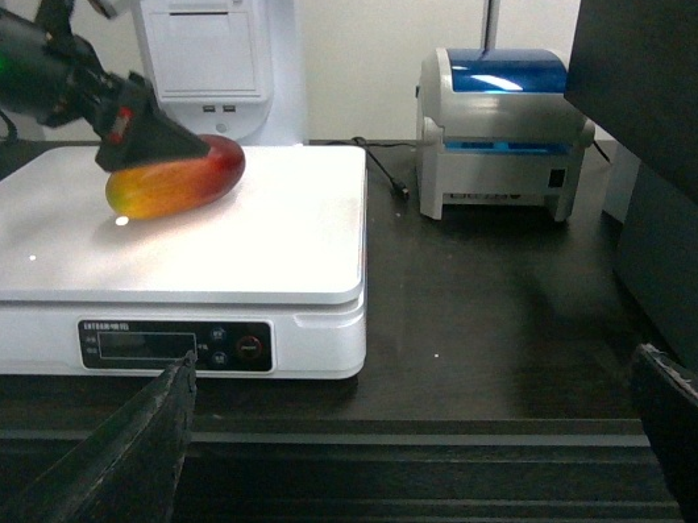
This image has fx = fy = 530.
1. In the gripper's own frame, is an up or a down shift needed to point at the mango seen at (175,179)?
Down
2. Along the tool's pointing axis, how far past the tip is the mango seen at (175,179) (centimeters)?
29.7 cm
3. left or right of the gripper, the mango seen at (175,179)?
Left
